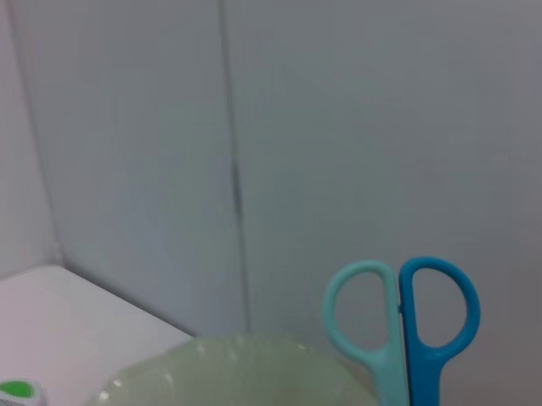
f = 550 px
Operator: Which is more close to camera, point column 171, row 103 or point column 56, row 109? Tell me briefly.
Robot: I'd say point column 171, row 103.
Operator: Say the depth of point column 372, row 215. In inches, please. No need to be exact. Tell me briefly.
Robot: Roughly 15 in.
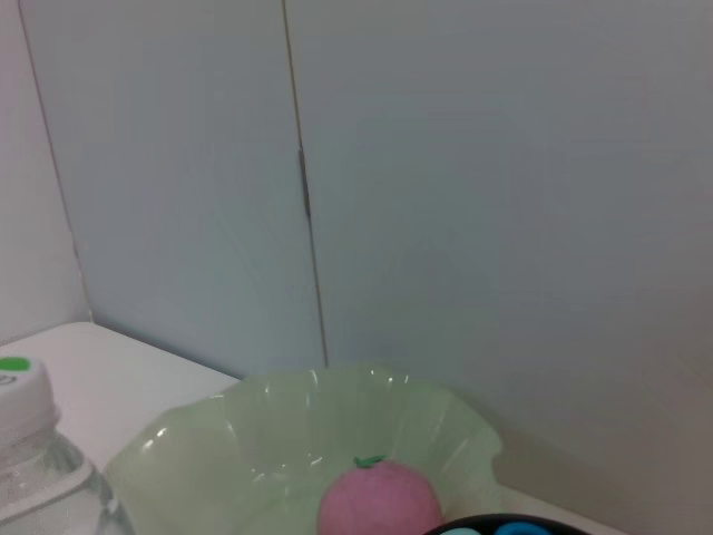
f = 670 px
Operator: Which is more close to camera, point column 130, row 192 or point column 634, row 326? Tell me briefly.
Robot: I'd say point column 634, row 326.
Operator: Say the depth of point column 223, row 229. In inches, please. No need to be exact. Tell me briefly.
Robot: Roughly 21 in.
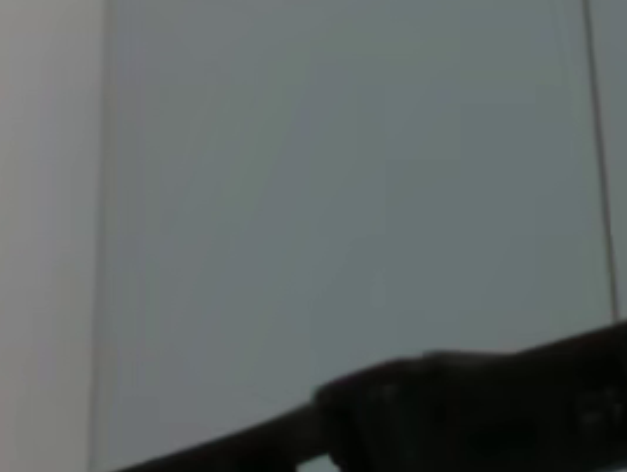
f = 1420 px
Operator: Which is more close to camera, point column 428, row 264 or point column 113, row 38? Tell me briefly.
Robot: I'd say point column 428, row 264.
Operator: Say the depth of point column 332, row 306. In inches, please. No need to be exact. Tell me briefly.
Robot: Roughly 30 in.
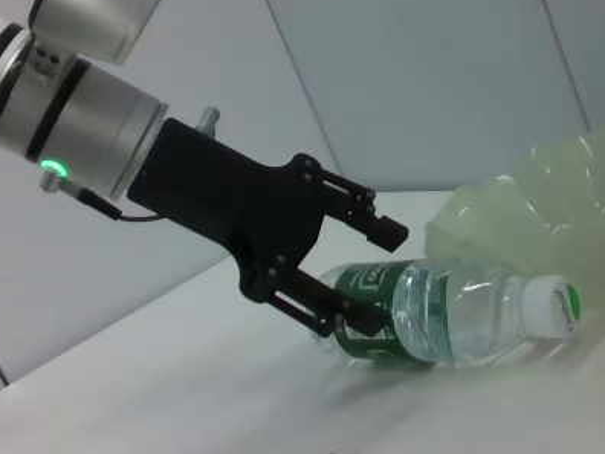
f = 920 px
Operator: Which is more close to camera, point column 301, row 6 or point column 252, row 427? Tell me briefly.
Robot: I'd say point column 252, row 427.
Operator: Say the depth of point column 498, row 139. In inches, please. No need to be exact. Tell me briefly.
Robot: Roughly 31 in.
